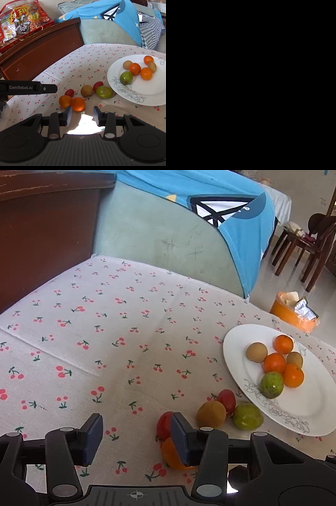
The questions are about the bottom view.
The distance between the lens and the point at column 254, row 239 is 393 millimetres.
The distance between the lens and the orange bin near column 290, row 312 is 783 millimetres.
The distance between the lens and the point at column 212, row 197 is 367 millimetres.
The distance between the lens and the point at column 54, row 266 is 349 millimetres.
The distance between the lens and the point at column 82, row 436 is 97 millimetres.
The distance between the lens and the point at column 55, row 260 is 347 millimetres.
